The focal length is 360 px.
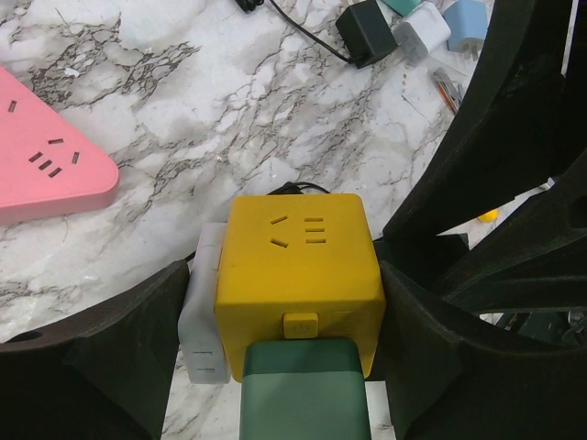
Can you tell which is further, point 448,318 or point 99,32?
point 99,32

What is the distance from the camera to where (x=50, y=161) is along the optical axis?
0.671 ft

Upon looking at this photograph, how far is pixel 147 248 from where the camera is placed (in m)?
0.251

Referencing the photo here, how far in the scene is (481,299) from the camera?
14.1cm

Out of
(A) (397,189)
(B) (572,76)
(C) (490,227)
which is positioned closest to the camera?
(B) (572,76)

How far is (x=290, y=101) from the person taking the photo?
0.307 meters

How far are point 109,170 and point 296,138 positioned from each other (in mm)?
150

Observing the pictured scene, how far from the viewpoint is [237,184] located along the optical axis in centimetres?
28.1

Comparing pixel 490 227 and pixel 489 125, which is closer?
pixel 489 125

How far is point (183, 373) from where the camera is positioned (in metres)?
0.253

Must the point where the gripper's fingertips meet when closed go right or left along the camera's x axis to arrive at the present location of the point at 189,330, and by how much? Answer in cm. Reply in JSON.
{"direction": "left", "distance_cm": 3.1}

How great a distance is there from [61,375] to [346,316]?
82 millimetres

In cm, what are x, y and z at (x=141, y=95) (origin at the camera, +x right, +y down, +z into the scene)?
(-11.3, -9.4, 26.0)

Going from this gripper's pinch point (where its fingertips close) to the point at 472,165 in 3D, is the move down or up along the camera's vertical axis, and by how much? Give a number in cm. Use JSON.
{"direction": "up", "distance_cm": 4.2}

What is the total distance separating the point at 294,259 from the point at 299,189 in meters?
0.174

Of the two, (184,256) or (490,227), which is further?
(490,227)

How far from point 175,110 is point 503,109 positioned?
0.728ft

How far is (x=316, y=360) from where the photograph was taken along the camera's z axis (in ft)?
0.395

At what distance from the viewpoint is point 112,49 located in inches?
10.04

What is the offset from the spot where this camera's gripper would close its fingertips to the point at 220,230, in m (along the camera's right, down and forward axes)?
(-0.027, -0.016, 0.010)

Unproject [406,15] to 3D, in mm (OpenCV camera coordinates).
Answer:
(112, -213, 362)

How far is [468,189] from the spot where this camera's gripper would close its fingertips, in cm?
8.7

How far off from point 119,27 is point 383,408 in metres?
0.371

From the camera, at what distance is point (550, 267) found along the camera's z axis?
123mm

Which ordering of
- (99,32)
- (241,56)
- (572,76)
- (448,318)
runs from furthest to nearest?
(241,56), (99,32), (572,76), (448,318)

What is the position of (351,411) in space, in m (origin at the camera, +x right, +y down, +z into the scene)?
(0.017, 0.057, 0.109)

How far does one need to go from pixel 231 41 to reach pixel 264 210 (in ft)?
0.668
